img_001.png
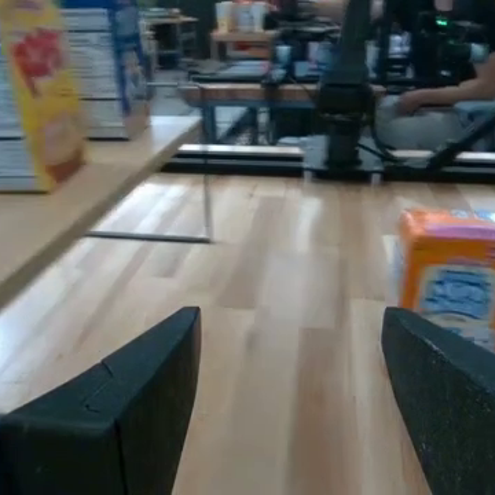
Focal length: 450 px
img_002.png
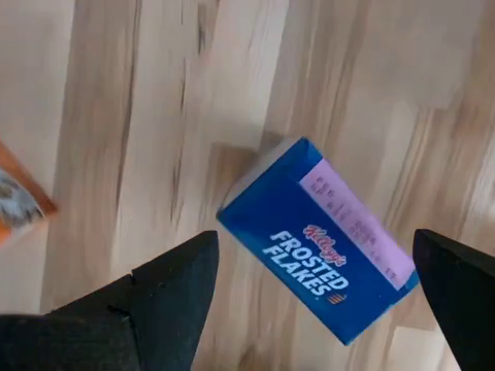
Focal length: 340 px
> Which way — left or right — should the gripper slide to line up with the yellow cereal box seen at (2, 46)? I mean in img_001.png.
left
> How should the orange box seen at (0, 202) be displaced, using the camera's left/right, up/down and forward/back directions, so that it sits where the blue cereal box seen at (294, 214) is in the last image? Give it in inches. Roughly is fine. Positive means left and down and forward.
-7, +0, -3
